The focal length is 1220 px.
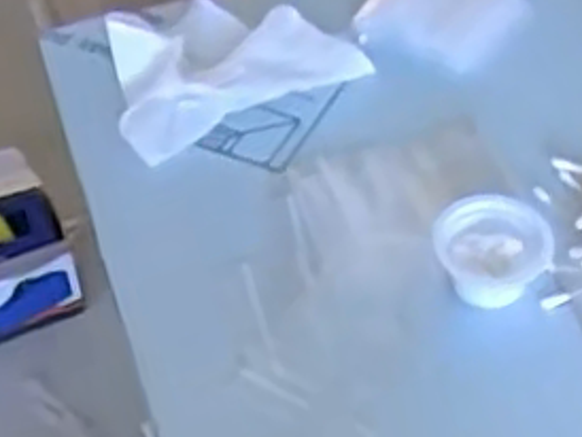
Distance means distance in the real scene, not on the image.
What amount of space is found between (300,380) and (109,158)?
0.577 feet

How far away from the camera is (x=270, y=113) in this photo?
64.8 centimetres

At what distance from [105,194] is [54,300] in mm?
528

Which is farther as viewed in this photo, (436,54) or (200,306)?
(436,54)

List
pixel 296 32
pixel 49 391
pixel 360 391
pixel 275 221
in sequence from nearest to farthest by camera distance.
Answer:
pixel 360 391 → pixel 275 221 → pixel 296 32 → pixel 49 391

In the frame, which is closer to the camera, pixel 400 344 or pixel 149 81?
pixel 400 344

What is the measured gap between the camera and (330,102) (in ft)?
2.167

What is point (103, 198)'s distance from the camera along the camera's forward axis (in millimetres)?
633

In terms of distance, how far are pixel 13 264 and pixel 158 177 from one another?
18.87 inches

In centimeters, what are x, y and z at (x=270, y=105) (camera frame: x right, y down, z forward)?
(-1.1, -6.0, 64.8)

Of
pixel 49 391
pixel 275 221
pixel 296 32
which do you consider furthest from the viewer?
pixel 49 391

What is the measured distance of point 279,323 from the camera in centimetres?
55.9

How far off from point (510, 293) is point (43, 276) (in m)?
0.642

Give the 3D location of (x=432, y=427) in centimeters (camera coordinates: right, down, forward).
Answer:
(6.1, 9.1, 53.0)

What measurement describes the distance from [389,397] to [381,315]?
0.040 m

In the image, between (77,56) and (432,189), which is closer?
(432,189)

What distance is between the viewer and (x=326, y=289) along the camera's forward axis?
22.21 inches

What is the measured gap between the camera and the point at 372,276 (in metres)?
0.570

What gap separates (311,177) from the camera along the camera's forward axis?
61.2 cm

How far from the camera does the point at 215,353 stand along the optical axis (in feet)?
1.822

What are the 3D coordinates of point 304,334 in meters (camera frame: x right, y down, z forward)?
(0.006, 0.052, 0.555)

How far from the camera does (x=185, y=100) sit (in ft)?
2.113

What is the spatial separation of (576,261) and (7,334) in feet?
2.287
